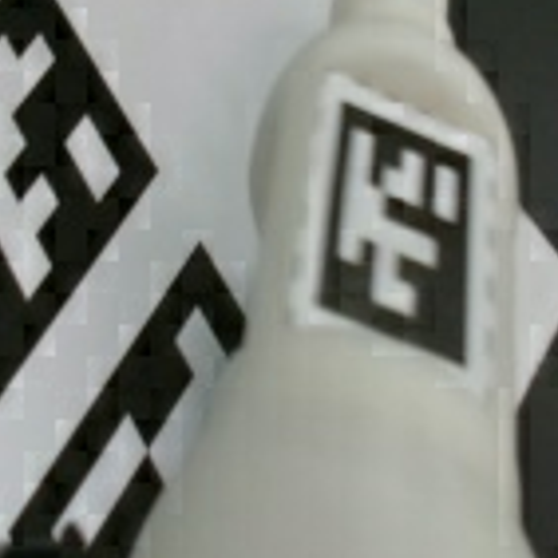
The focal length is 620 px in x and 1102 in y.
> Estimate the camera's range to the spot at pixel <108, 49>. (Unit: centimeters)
15
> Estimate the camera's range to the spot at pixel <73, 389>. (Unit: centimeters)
13
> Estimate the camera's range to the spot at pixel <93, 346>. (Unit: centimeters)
13
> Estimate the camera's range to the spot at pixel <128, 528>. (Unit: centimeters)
12
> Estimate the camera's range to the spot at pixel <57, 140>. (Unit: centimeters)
14
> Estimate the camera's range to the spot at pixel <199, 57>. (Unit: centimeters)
14
